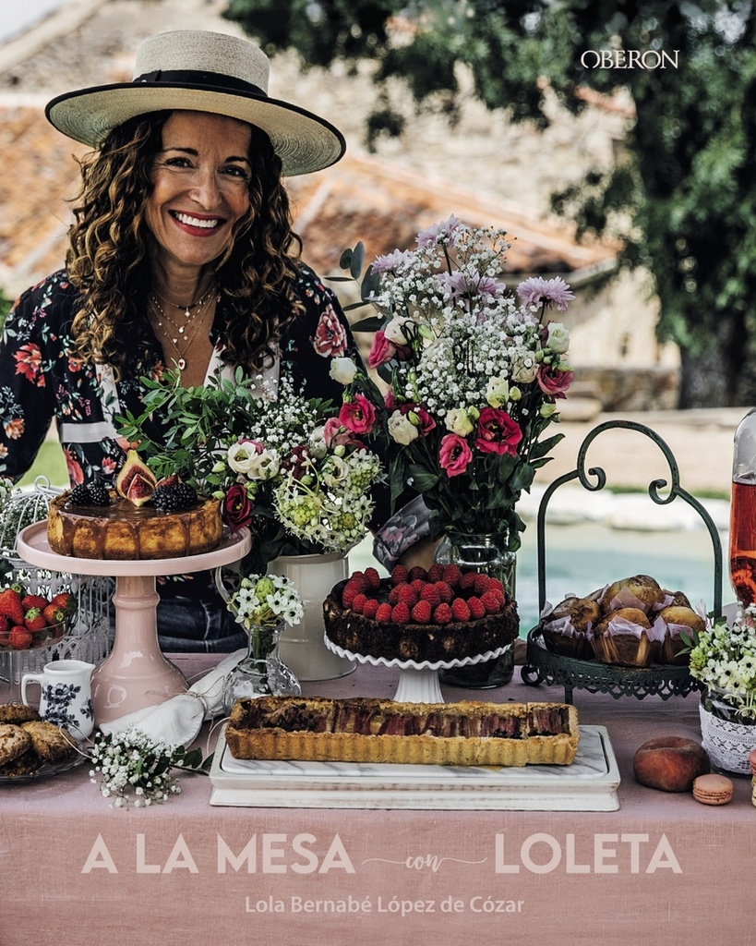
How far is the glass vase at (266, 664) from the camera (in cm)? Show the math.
Edges: (281, 624), (226, 714)
Physical span ≈ 18.0 cm
Apparent span = √((281 − 226)² + (714 − 624)²) = 105 px
Focal length ≈ 1110 px
Depth = focal length × physical span / apparent span = 1110 × 18.0 / 105 = 190.3 cm
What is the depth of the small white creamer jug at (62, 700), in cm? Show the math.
Edges: (77, 660), (78, 741)
Physical span ≈ 12.8 cm
Apparent span = √((78 − 77)² + (741 − 660)²) = 81 px
Depth = focal length × physical span / apparent span = 1110 × 12.8 / 81 = 175.4 cm
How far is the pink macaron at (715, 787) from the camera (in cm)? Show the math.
Edges: (692, 789), (733, 789)
Physical span ≈ 6.0 cm
Apparent span = 733 − 692 = 41 px
Depth = focal length × physical span / apparent span = 1110 × 6.0 / 41 = 162.4 cm
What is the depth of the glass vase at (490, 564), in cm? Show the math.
Edges: (476, 534), (476, 689)
Physical span ≈ 27.7 cm
Apparent span = 689 − 534 = 155 px
Depth = focal length × physical span / apparent span = 1110 × 27.7 / 155 = 198.4 cm
